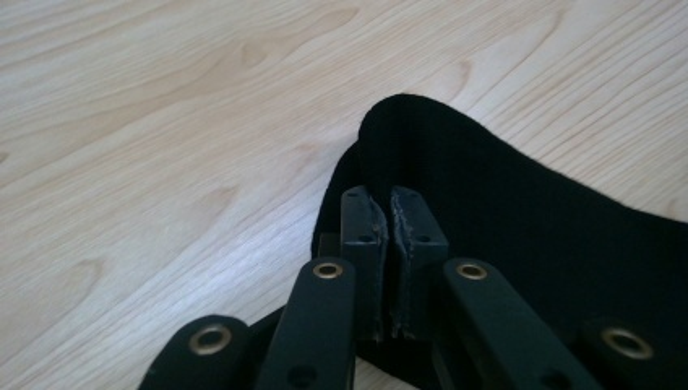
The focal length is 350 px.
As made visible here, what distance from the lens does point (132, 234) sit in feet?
0.405

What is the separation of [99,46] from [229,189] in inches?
4.06

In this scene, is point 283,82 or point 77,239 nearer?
point 77,239

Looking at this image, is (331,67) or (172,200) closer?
(172,200)

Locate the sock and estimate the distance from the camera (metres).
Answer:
[528, 202], 0.113 metres

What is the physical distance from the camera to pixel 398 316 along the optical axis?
83 mm

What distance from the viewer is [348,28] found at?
0.558ft

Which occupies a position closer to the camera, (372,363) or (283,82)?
(372,363)

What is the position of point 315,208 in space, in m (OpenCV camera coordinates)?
(-0.010, 0.005, 0.126)

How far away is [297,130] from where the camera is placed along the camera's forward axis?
0.471 ft

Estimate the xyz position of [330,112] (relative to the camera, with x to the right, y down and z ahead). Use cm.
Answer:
(-0.6, -3.4, 14.8)

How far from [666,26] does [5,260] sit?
0.298 m

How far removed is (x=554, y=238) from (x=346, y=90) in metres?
0.098

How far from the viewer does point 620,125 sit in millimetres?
146

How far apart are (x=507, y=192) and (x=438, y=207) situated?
0.023 metres

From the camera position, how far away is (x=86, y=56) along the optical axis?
0.160 meters

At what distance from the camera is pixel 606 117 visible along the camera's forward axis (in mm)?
148

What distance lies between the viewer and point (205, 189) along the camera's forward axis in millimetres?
131
